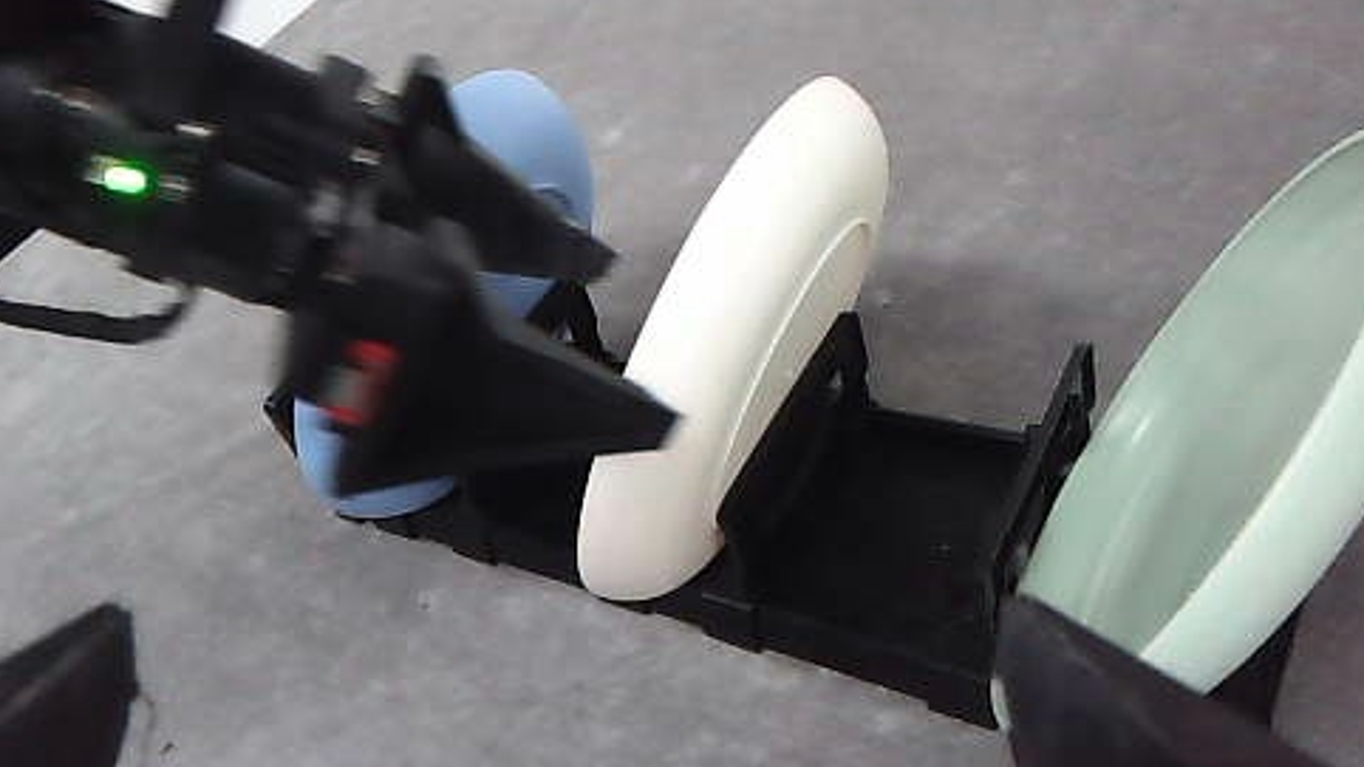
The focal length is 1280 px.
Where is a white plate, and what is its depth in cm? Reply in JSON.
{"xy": [756, 326], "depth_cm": 37.0}
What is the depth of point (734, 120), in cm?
75.0
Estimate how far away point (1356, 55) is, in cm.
60.5
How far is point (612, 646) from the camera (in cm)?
50.4
